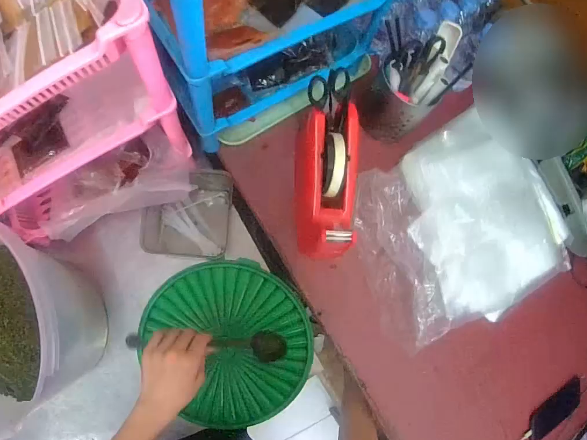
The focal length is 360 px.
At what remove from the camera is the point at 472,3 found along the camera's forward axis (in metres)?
0.495

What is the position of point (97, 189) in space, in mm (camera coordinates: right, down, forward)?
(-245, -36, 401)

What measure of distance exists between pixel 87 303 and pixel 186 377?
0.224 m

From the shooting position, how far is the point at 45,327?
25.2 centimetres

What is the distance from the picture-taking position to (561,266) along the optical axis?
51.9 centimetres

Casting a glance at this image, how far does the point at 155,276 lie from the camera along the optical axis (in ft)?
1.588

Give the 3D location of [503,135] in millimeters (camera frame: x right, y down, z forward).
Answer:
(386, -141, 553)

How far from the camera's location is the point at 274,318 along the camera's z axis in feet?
1.616

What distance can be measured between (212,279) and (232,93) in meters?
0.271

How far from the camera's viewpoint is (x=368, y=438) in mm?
459

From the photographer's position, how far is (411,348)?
483 mm

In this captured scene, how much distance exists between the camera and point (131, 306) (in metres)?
0.476

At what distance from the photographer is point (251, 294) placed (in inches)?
19.54

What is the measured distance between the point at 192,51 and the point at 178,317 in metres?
0.363

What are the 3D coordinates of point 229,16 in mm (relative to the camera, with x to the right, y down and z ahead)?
(-69, -242, 371)
